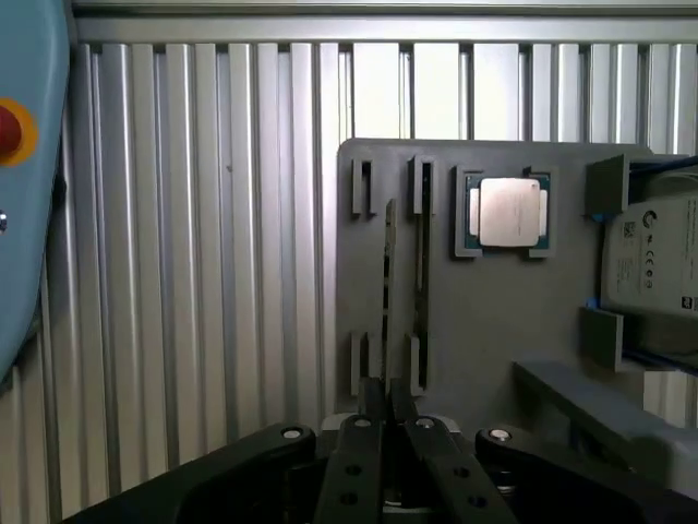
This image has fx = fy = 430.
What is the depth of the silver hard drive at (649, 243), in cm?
23.6
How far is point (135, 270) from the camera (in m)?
0.276
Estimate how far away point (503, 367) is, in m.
0.278
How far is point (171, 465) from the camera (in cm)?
28.1
